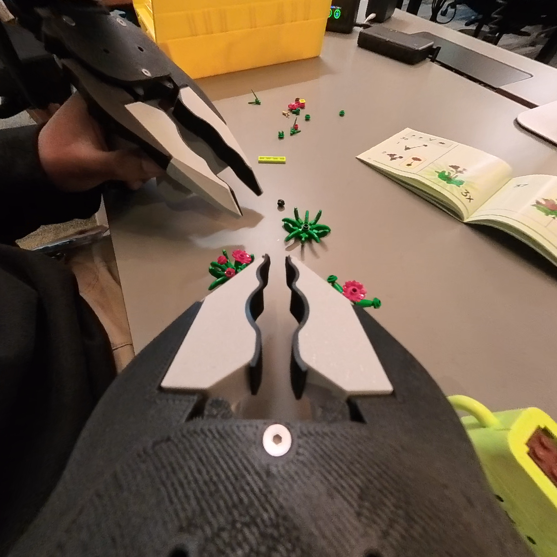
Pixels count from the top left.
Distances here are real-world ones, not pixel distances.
[request] How far do you reckon point (456, 3) is from point (51, 136)? Roughly is fine.
[reply] 360 centimetres.
[request] Guess how far point (141, 540) is from the lens. Roughly is fine.
[reply] 4 centimetres.
[request] Checking: how far is point (110, 347) from point (141, 540)? Roughly is fine.
[reply] 17 centimetres.
[request] What is the Euclidean distance between point (340, 187) and point (261, 208)? Roughly is fine.
[reply] 9 centimetres.
[request] Which object, point (147, 403) or point (261, 208), has more distance to the camera?
[reply] Point (261, 208).
[request] What is the depth value of point (340, 187)? Roughly is fine.
[reply] 25 centimetres.
